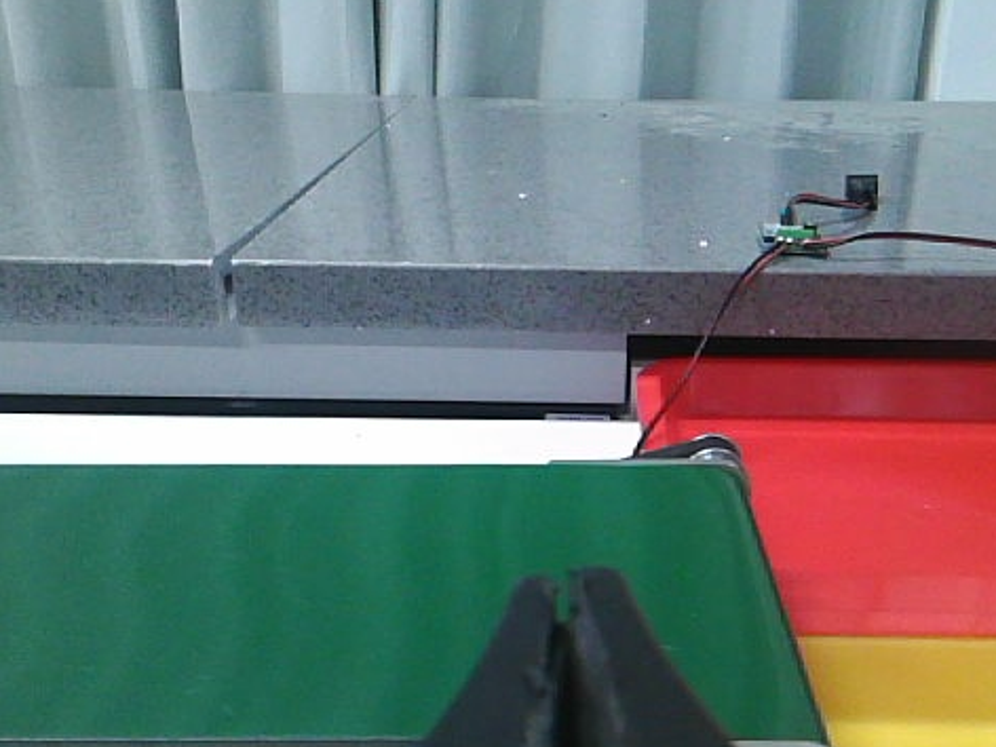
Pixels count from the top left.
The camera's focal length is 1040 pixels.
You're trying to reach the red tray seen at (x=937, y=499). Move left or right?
Right
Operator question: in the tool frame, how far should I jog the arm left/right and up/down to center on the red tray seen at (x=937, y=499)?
181 mm right and 171 mm down
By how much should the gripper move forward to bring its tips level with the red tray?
Approx. 367 mm
